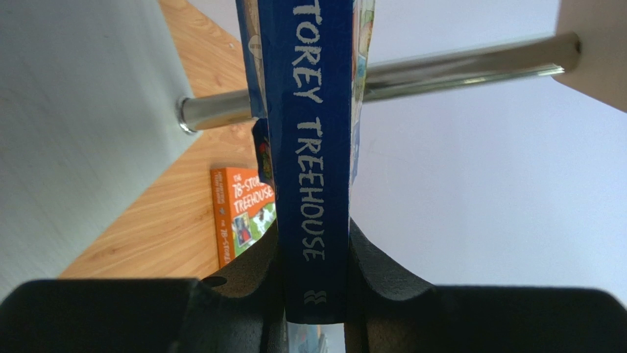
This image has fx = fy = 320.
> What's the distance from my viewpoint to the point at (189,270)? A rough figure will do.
About 33 cm from the camera.
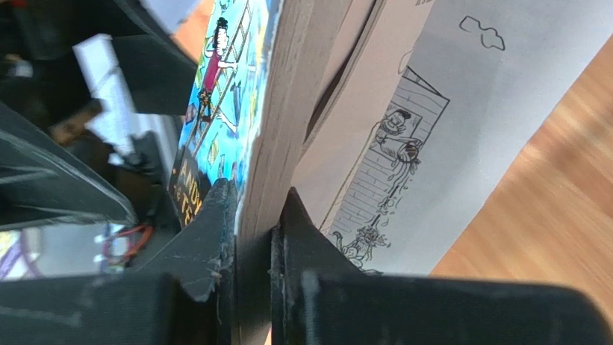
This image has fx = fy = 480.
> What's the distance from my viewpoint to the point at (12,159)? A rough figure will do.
About 18 cm from the camera.
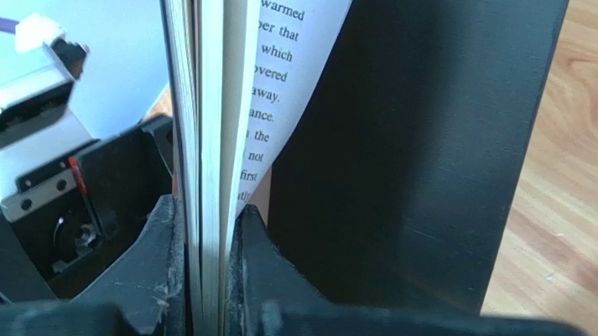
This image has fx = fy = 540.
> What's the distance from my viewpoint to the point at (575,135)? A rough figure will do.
About 38 cm from the camera.
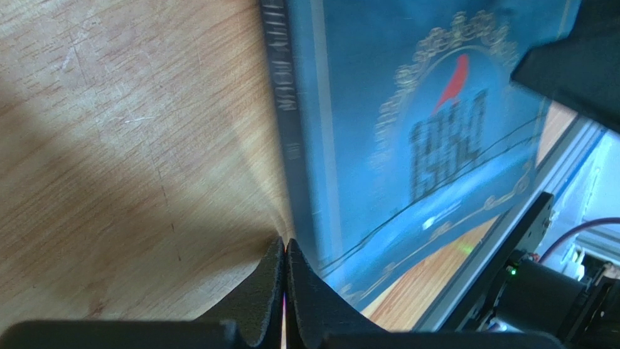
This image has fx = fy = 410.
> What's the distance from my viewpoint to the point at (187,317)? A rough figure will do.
About 13 cm from the camera.
